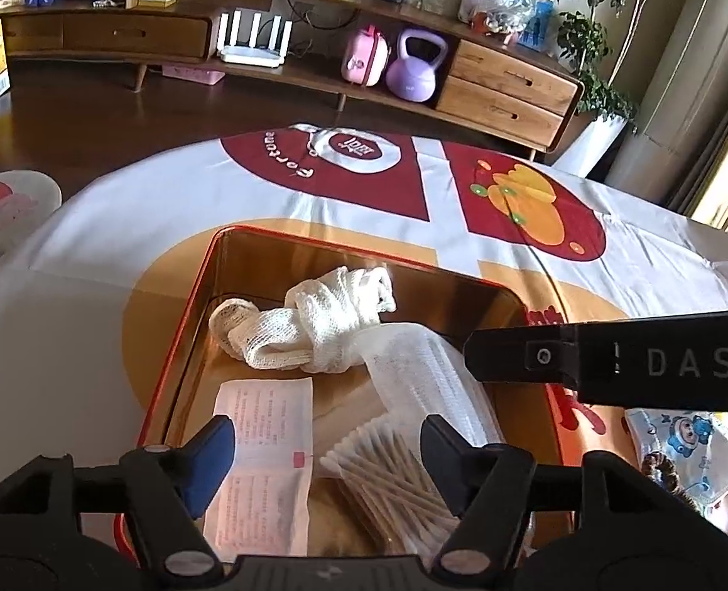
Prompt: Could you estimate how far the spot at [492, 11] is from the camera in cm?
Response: 148.7

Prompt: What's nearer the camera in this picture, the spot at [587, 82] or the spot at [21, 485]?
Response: spot at [21, 485]

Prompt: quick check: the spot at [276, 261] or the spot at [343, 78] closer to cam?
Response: spot at [276, 261]

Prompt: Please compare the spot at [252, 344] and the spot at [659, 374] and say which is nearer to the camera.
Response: spot at [659, 374]

